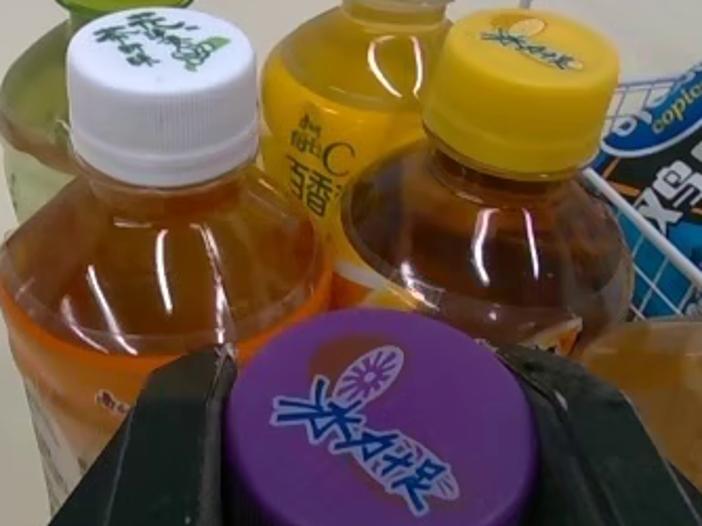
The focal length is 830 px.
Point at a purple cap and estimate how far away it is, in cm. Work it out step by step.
Position in the image: (381, 457)
Endpoints: (228, 480), (532, 480)
Apparent size = 532 − 228 = 304 px
True size ≈ 2.8 cm
Depth = focal length × true size / apparent size = 830 × 2.8 / 304 = 7.6 cm
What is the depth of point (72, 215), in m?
0.14
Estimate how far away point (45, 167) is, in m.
0.19
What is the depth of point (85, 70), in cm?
12.1
